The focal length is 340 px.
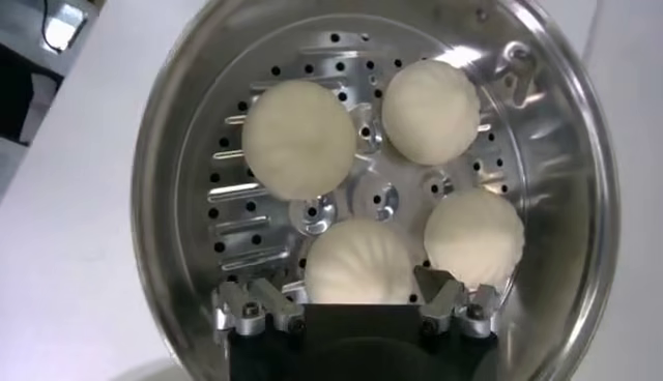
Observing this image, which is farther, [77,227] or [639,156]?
[639,156]

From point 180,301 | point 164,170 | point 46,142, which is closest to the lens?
point 164,170

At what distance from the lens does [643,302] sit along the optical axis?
524 mm

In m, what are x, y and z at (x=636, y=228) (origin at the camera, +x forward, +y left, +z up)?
(0.532, -0.471, -0.053)

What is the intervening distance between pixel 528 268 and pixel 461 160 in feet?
0.33

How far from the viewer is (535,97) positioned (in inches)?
10.27

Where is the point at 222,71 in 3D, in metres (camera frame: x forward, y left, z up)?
(0.210, 0.070, 0.075)

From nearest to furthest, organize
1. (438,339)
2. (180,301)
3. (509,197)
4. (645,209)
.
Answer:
(438,339) < (180,301) < (509,197) < (645,209)

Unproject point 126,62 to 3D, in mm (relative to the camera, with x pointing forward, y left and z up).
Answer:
(357, 219, 138)

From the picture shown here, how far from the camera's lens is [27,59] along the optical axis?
2.390 ft

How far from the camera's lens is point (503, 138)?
0.29m

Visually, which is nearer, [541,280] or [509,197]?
[541,280]

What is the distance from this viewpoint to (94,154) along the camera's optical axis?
1.124ft

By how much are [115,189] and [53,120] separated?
89mm

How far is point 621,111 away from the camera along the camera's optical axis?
0.54 meters

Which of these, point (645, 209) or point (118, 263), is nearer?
point (118, 263)

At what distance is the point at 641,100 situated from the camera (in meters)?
0.56

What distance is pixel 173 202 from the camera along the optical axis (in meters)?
0.20

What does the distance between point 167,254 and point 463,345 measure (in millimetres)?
170

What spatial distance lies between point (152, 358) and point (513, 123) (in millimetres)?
403

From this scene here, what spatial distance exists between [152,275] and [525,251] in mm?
269

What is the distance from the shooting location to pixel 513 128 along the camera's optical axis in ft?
0.95

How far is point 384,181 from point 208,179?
12.9 cm
